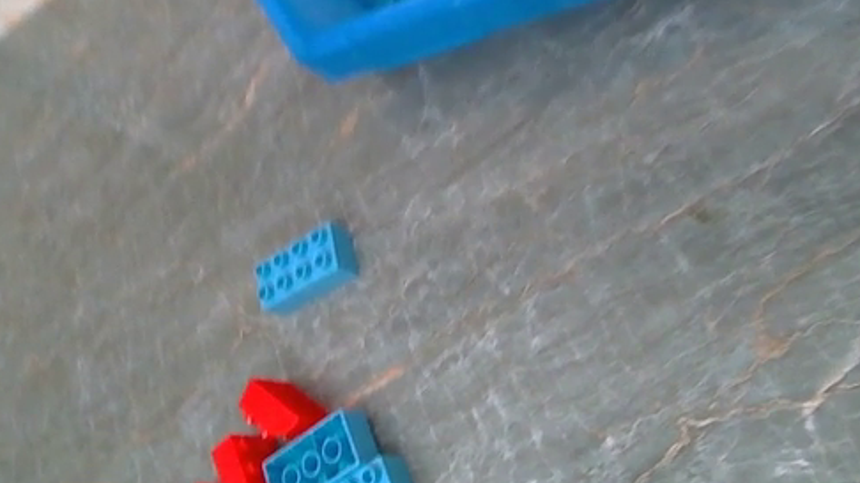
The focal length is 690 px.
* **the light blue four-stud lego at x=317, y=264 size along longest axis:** 6.8 cm
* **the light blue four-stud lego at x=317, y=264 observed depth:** 40.3 cm
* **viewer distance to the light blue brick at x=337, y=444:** 37.1 cm
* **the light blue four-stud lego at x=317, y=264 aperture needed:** 3.5 cm
